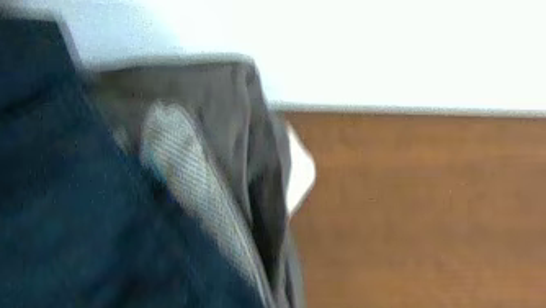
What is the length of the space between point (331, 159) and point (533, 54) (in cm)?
10.9

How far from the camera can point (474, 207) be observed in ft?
0.90

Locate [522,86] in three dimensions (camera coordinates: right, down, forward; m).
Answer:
(0.129, -0.035, 0.274)

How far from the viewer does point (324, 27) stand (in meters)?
0.22

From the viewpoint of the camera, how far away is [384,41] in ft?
0.77

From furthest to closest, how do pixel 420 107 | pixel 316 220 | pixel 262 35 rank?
pixel 420 107
pixel 316 220
pixel 262 35

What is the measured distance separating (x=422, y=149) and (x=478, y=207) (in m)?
0.04

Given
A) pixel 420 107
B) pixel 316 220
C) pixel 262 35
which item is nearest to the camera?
pixel 262 35

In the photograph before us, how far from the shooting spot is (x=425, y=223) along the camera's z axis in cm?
26.3

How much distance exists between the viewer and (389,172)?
268mm

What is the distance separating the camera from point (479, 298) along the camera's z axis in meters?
0.26

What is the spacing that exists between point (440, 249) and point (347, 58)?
105 mm

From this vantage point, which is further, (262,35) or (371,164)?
(371,164)

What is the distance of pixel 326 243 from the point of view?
0.25 m

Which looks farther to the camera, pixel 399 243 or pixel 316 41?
pixel 399 243

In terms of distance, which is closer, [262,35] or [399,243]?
[262,35]

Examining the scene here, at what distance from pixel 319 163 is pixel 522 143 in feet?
0.40

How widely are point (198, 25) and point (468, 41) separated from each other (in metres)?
0.12

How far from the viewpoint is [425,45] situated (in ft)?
0.78

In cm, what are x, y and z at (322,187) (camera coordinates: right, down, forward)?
(2.4, 1.6, 25.7)

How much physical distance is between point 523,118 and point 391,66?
0.10m

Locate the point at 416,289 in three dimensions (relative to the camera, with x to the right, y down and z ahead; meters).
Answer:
(0.069, 0.065, 0.250)

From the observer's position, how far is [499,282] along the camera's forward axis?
0.26 meters
